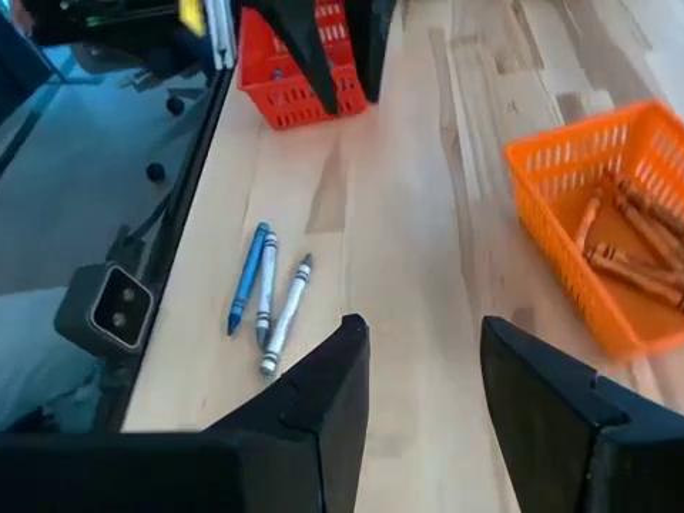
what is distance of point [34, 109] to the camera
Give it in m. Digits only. 2.247
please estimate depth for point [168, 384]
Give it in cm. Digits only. 30.7
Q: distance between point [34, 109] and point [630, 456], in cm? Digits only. 271.5
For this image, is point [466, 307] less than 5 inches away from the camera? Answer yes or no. no
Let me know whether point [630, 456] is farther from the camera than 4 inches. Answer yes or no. no
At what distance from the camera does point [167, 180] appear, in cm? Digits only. 175.1
